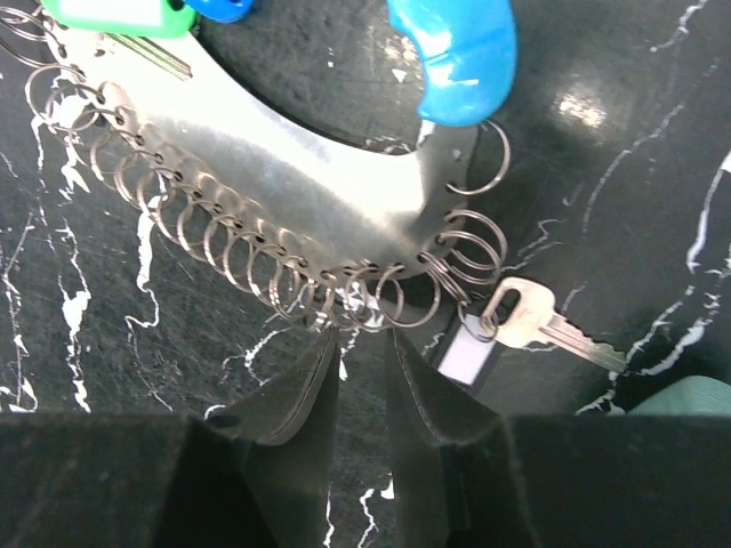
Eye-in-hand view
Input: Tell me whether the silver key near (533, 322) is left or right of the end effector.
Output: Right.
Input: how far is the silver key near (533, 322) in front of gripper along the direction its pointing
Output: Around 0.8 centimetres.
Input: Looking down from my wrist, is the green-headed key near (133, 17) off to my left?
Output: Yes.
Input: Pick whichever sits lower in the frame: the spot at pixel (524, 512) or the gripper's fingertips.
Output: The spot at pixel (524, 512).
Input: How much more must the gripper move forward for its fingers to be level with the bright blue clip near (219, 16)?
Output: Around 6.5 centimetres.
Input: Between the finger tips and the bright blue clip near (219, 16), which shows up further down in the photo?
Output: The finger tips.
